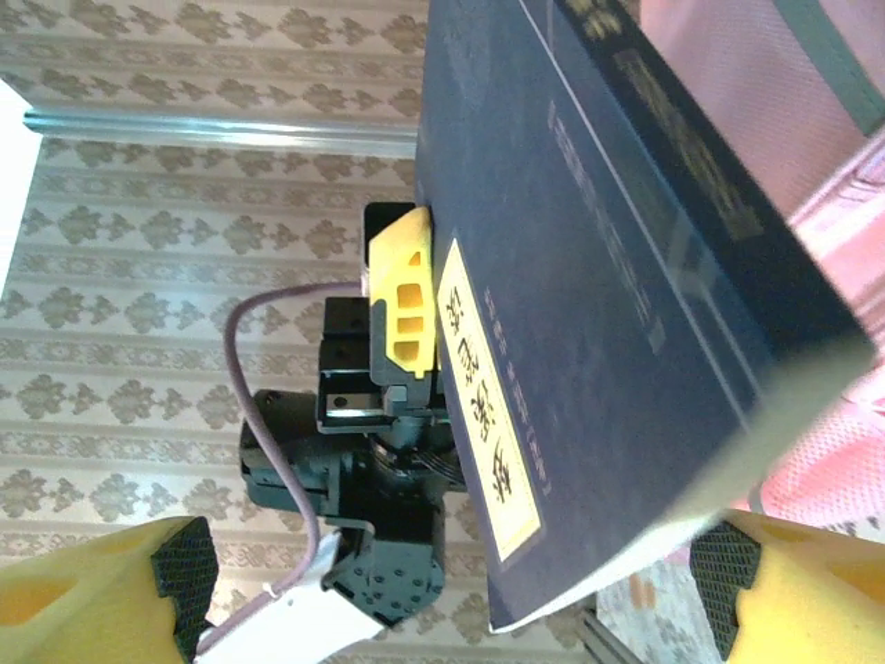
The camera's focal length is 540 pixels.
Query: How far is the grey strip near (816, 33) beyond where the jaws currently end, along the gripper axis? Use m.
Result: Around 0.133 meters
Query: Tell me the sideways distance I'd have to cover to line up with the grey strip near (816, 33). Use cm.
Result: Right by 12.3 centimeters
